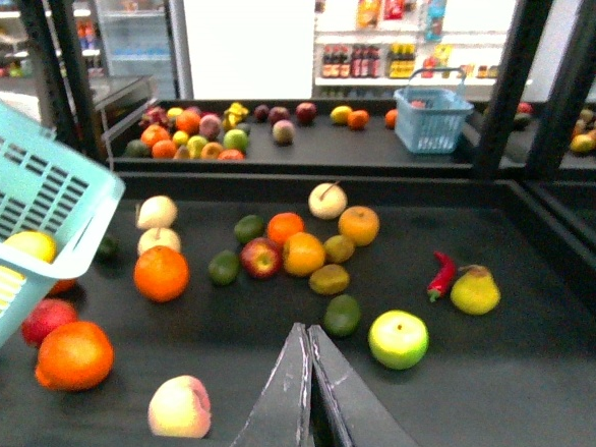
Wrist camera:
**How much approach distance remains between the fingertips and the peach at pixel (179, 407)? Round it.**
25 centimeters

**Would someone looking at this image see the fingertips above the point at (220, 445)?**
yes

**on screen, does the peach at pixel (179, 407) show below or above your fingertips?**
below

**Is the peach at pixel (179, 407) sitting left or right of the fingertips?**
left

